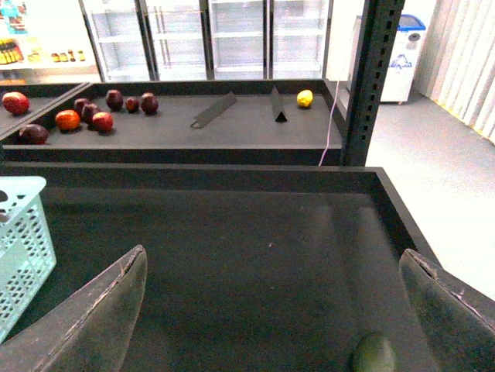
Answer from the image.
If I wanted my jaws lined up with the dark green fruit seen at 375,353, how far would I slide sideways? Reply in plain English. 169 mm right to line up with the dark green fruit seen at 375,353.
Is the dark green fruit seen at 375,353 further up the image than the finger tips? No.
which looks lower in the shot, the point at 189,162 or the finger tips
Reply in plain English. In the shot, the finger tips appear lower than the point at 189,162.
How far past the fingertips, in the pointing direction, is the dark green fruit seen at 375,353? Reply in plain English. 178 mm along the approach axis.
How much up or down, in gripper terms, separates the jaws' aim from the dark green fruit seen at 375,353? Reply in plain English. Moving 340 mm down aligns it.
